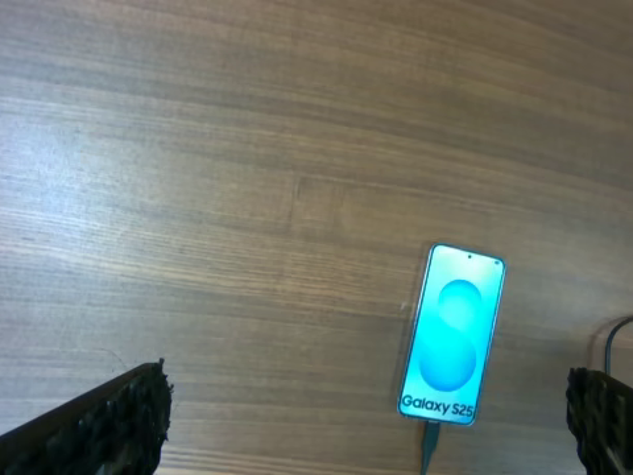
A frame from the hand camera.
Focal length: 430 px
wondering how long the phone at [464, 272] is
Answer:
14.6 cm
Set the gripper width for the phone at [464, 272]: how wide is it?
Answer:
7.0 cm
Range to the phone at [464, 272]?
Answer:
36.9 cm
